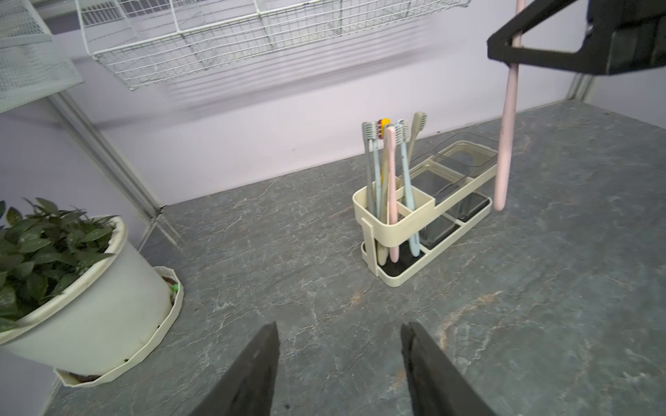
Robot, how far are your fingertips from the toothbrush holder @ (396,225)? Roughly is fine.
It's 7 inches.

